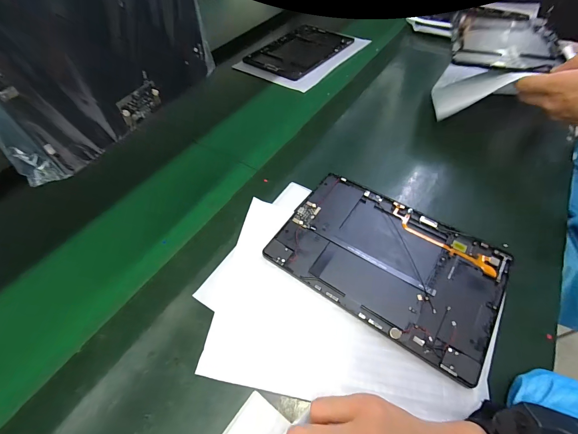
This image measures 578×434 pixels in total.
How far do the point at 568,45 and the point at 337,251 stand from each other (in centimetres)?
49.1

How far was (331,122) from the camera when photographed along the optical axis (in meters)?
0.50

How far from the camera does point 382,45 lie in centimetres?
67.6

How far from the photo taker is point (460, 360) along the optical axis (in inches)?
10.13

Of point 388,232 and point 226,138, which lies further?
point 226,138

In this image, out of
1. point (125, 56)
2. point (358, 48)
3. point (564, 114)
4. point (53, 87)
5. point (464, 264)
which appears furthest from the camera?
point (358, 48)

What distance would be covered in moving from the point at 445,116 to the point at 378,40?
0.37 meters

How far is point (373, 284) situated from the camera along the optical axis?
307mm

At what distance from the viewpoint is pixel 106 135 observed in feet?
0.72

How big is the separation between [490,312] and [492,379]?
6.0 cm

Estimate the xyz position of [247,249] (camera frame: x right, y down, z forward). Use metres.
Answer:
(-0.048, 0.037, 0.331)

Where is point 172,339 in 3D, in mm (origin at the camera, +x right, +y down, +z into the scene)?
(-115, 121, 286)

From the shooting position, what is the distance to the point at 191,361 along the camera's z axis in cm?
27.4

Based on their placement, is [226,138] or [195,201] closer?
[195,201]

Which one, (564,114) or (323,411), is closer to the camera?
(323,411)

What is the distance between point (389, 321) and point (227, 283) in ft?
0.57

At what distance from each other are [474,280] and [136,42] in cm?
37.7

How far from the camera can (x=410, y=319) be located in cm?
28.2

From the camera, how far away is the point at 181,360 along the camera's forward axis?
27.6 cm

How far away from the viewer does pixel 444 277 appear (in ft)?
1.00

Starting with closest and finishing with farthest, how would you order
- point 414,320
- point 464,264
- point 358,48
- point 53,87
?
1. point 53,87
2. point 414,320
3. point 464,264
4. point 358,48

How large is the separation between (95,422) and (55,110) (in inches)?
9.95

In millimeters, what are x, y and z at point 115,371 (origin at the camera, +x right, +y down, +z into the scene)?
(-162, 145, 271)
